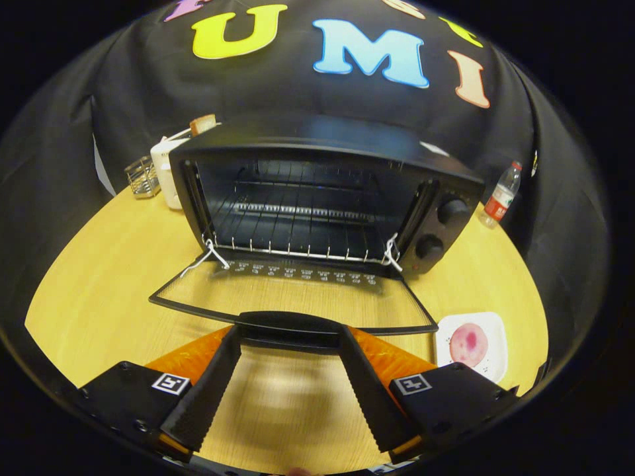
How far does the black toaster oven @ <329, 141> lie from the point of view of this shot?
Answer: 191 mm
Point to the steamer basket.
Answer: I can't see the steamer basket here.
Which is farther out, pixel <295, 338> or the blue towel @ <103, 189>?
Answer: There isn't a blue towel in this view.
